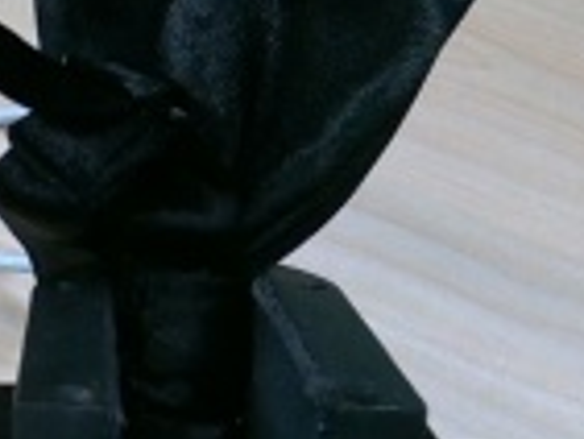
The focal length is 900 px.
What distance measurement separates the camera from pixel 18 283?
263 mm

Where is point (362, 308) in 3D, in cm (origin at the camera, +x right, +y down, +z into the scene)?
(1.8, 2.5, 26.1)

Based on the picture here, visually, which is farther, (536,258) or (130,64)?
(536,258)

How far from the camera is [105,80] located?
0.09 meters

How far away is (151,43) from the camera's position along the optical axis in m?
0.10

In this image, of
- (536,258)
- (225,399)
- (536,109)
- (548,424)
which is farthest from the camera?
(536,109)

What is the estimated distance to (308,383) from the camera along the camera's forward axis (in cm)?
7.8

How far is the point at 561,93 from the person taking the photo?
296 millimetres

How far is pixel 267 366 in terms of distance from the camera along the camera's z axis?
9.0 cm

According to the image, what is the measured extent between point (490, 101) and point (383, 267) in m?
0.07

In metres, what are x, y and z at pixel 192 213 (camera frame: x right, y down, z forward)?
(-0.011, -0.001, 0.094)

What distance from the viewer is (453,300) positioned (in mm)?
262

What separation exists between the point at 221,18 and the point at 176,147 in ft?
0.04

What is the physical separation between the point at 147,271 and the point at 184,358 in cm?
1.0

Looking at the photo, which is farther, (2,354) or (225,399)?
(2,354)

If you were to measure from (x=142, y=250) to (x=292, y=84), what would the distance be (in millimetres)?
23

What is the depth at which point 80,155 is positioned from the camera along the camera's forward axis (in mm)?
93
